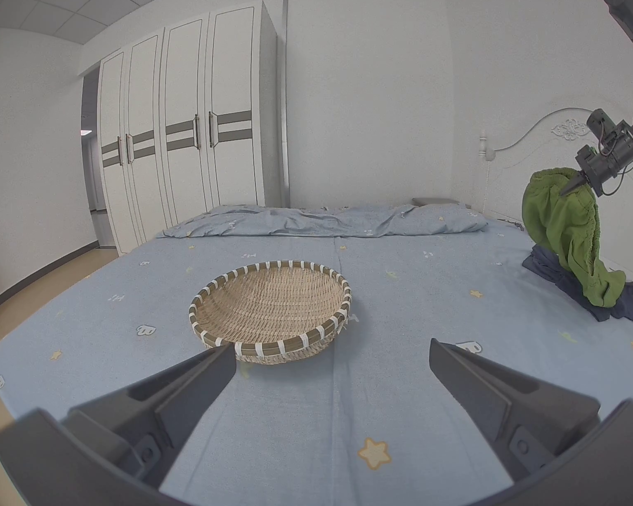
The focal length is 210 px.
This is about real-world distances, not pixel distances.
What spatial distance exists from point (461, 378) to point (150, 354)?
452mm

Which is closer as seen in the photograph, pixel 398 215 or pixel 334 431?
pixel 334 431

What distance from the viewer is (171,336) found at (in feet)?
1.183

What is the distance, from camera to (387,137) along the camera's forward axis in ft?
5.407

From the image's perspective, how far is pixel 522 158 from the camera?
803mm

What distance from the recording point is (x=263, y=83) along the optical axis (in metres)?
1.189

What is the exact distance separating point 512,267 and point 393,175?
1446 millimetres

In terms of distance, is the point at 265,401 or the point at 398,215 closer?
the point at 265,401

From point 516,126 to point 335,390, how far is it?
153.9 cm

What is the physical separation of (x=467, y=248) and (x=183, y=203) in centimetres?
175.9

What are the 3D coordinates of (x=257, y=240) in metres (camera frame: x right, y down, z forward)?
(-0.241, -0.050, 0.866)

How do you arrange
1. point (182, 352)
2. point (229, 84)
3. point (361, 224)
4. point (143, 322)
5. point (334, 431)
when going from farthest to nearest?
point (229, 84) > point (361, 224) > point (143, 322) > point (182, 352) > point (334, 431)

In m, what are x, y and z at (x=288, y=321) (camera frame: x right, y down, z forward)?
(-0.055, 0.134, 0.410)

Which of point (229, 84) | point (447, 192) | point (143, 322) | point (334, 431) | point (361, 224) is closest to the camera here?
point (334, 431)

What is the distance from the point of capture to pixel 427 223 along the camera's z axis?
0.877 meters

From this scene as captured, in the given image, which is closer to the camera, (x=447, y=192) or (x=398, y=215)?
(x=398, y=215)

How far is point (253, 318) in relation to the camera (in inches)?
16.42

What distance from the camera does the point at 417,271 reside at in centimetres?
56.3

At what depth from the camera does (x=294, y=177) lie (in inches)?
71.98

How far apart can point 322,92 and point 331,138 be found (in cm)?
41.4

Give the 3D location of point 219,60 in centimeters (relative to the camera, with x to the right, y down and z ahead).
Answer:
(-67.6, -125.7, 103.4)

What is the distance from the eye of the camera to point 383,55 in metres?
1.351

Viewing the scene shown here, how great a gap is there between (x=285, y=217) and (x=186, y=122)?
3.558ft
